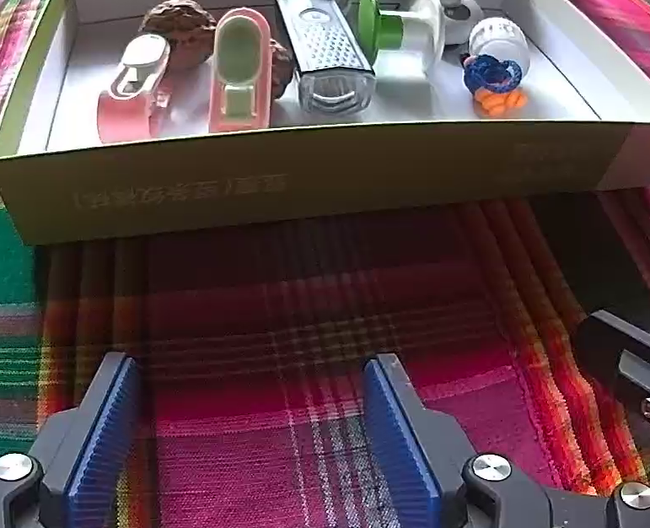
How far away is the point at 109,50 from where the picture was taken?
0.203m

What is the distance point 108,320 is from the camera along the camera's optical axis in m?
0.131

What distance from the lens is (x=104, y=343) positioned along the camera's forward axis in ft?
0.415

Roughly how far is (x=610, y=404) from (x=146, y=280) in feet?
0.458

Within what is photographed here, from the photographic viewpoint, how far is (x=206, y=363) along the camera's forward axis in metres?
0.128

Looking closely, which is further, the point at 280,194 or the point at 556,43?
the point at 556,43

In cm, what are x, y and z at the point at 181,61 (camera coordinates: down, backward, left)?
(-7.9, -18.6, 5.5)

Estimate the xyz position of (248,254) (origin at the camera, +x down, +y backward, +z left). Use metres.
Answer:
(-0.003, -0.149, 0.022)

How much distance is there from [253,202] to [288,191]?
11 mm

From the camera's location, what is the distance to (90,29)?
21.4 cm

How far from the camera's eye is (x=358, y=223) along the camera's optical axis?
16.0 cm

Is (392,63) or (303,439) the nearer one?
(303,439)

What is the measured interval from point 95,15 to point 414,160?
178 millimetres

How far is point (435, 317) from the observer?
14.4 cm

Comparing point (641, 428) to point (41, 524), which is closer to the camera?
point (41, 524)

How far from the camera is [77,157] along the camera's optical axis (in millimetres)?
117

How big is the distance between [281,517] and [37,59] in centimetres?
16.5
